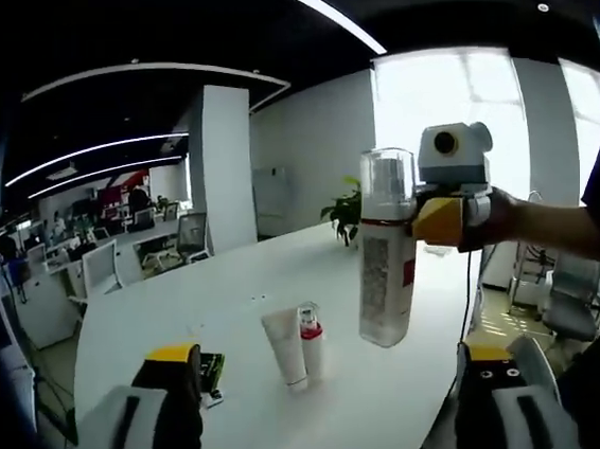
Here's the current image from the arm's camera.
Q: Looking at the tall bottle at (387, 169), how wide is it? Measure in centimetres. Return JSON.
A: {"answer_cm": 3.1}
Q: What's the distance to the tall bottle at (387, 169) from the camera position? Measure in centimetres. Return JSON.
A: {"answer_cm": 11.3}
